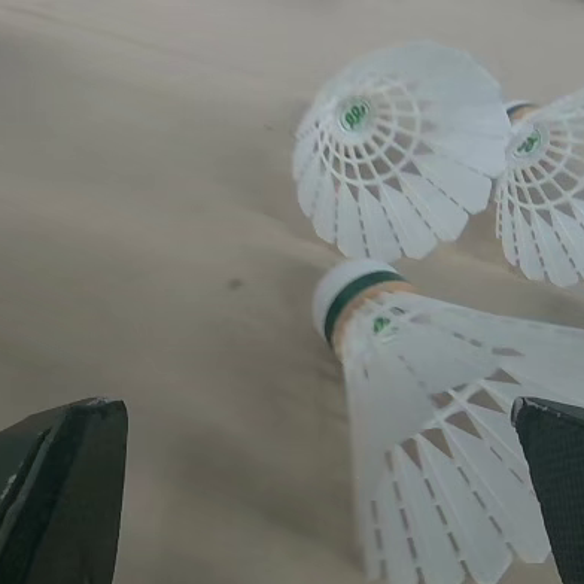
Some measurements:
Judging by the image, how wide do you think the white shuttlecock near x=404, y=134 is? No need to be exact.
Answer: It's about 7 centimeters across.
